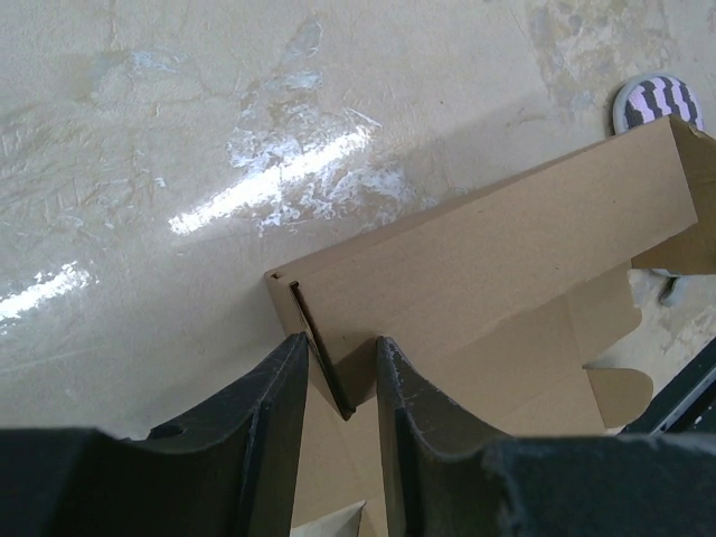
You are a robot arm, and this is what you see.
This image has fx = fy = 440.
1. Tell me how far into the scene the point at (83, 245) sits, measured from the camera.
19.5 cm
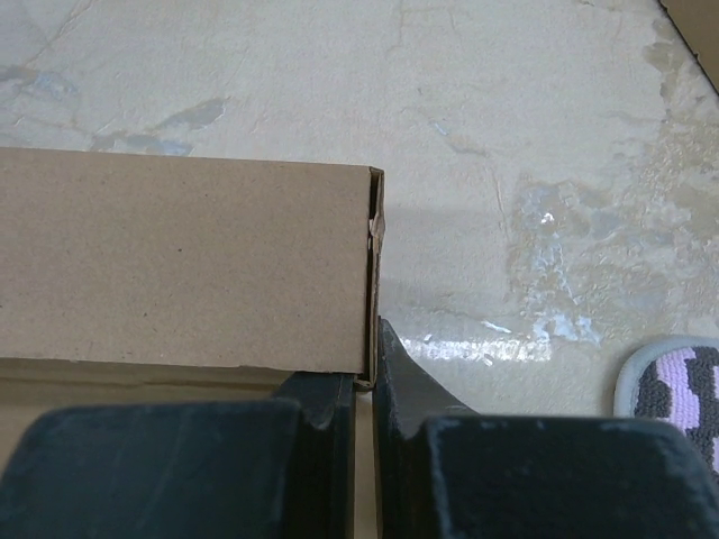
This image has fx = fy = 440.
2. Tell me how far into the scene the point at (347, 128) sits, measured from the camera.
21.3 cm
